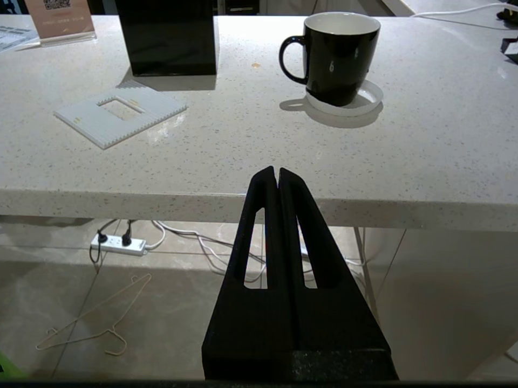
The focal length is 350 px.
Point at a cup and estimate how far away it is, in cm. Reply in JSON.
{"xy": [338, 41], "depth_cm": 40.6}
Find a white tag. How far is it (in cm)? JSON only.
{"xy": [513, 49], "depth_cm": 57.5}
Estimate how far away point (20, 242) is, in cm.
142.8
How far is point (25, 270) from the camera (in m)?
1.336
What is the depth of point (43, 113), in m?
0.469
